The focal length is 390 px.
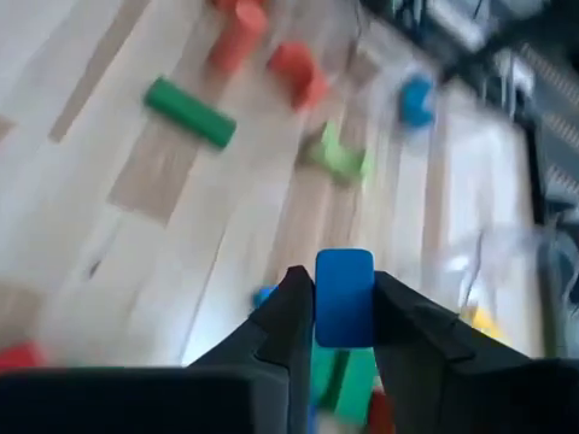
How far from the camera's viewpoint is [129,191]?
0.961 feet

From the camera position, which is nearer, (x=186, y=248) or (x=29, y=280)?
(x=29, y=280)

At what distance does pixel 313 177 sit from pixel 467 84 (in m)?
0.39

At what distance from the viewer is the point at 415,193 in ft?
1.51

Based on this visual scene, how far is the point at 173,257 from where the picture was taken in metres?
0.29

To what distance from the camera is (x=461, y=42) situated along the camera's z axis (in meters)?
0.60

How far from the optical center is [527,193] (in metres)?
0.60

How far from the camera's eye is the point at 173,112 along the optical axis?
32.0cm

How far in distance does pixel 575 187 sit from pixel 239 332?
135.02 inches

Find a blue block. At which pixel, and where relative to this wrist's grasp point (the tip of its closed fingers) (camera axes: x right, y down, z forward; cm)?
(343,297), offset (-0.1, 0.1, -1.2)

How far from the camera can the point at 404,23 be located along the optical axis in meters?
0.56

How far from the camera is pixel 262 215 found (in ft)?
1.13

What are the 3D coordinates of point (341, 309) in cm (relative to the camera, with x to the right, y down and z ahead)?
(1.3, 2.3, 9.5)

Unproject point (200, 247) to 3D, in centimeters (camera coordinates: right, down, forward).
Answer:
(-6.9, 2.4, 30.6)

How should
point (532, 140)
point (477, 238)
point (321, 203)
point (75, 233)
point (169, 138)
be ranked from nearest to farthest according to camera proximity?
1. point (75, 233)
2. point (169, 138)
3. point (321, 203)
4. point (477, 238)
5. point (532, 140)

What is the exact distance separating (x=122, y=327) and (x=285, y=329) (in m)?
0.23

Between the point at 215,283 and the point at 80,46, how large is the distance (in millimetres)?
215

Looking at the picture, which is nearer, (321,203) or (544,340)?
(321,203)
